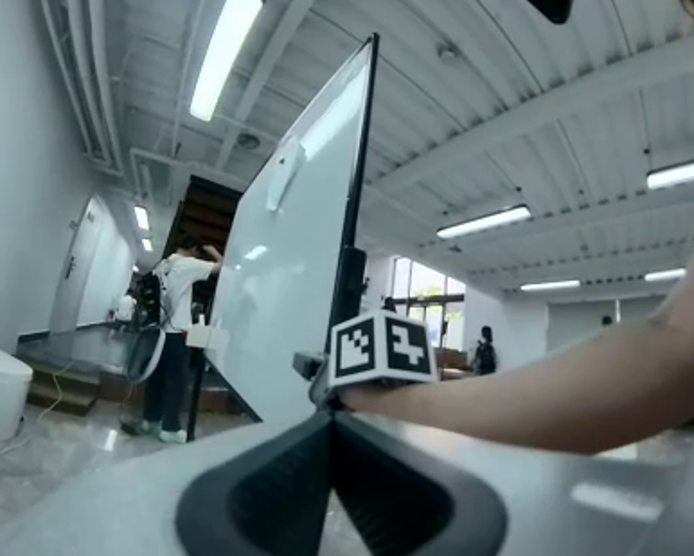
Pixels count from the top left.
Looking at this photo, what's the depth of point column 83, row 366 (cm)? 184.4 centimeters
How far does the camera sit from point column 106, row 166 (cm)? 231.5 centimeters
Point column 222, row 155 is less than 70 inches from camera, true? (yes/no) no
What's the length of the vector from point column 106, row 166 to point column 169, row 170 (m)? 0.771 meters
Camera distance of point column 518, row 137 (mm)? 1943 millimeters
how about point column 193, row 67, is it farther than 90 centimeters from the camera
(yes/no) yes
